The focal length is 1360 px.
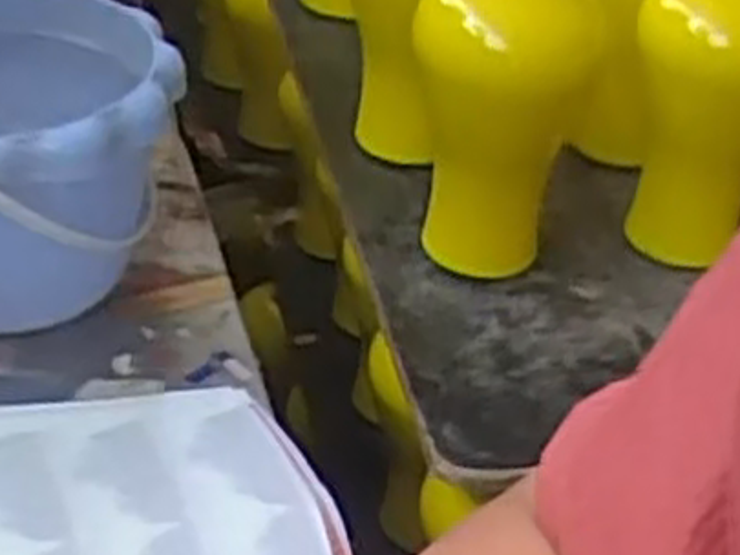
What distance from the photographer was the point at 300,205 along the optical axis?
1302 mm

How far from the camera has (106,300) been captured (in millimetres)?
644

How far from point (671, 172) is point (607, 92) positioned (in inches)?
3.12

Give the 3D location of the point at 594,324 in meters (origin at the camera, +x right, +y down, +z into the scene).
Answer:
(0.128, 0.026, 0.768)

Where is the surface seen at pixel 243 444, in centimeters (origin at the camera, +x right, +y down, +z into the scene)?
(-5.2, 6.9, 57.1)

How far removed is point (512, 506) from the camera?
388 millimetres

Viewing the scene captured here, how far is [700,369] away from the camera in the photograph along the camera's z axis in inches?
12.32

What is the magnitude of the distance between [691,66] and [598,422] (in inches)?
17.33

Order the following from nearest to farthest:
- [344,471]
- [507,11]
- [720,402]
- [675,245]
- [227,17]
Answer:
[720,402]
[507,11]
[675,245]
[344,471]
[227,17]

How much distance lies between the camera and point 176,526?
0.524 metres

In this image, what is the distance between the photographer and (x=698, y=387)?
312mm

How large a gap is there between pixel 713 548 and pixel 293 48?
0.840 m

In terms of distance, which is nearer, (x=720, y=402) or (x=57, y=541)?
(x=720, y=402)

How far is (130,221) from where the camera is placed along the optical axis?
59.1cm

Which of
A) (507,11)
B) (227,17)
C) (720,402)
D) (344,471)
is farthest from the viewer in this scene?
(227,17)

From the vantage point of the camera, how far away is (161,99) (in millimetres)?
578

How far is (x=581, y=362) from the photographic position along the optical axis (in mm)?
740

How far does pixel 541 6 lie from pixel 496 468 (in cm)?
23.8

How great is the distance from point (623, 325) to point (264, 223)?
0.567 meters

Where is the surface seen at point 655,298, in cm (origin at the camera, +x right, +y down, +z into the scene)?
(16.9, 1.2, 79.8)

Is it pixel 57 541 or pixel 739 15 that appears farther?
pixel 739 15

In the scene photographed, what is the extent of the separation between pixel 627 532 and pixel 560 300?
46.4cm

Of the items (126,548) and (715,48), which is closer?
(126,548)
